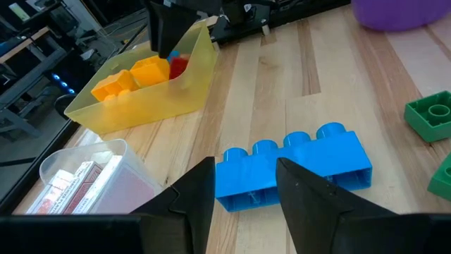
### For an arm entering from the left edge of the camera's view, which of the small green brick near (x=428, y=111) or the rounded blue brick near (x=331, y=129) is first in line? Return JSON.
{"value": "the rounded blue brick"}

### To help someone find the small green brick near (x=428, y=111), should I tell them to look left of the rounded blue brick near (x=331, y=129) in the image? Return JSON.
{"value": "no"}

